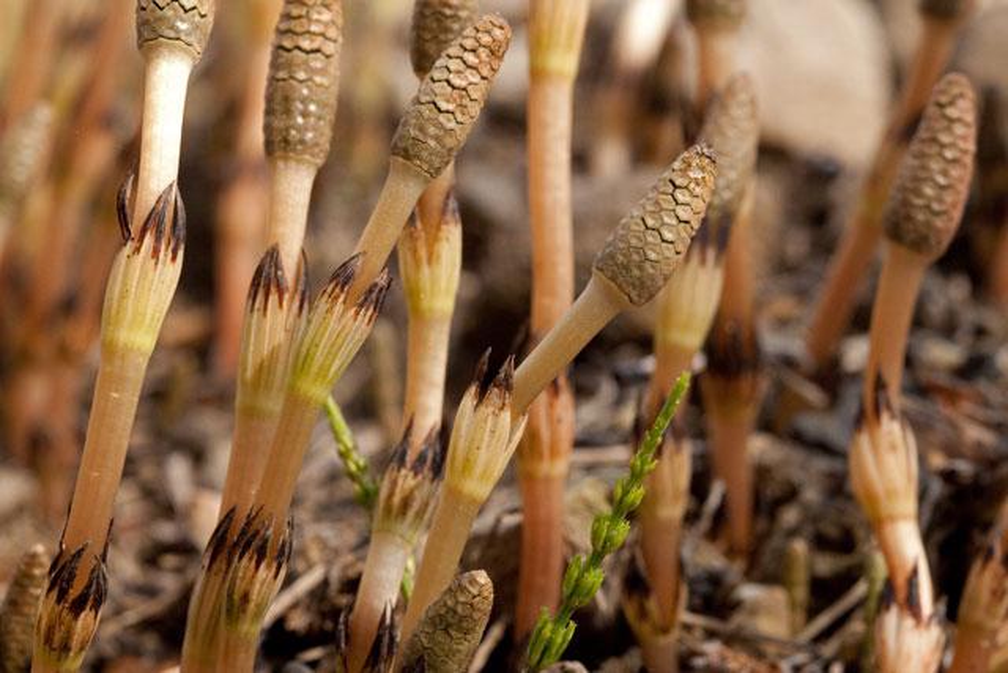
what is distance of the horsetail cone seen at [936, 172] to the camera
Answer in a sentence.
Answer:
From the viewpoint of this photo, the horsetail cone seen at [936, 172] is 25.9 cm away.
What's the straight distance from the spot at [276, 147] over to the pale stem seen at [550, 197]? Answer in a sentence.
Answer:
The actual distance between the spot at [276, 147] and the pale stem seen at [550, 197] is close to 4.0 cm.
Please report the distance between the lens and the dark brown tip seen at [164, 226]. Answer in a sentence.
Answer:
The dark brown tip seen at [164, 226] lies at roughly 23.2 cm from the camera.
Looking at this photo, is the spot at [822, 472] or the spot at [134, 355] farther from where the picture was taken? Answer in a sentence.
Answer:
Of the spot at [822, 472] and the spot at [134, 355], the one sitting further away is the spot at [822, 472].
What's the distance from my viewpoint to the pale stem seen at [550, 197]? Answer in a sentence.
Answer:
From where the picture was taken, the pale stem seen at [550, 197] is about 26.3 cm away.
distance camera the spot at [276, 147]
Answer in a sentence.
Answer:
The image puts the spot at [276, 147] at a depth of 24.3 cm.
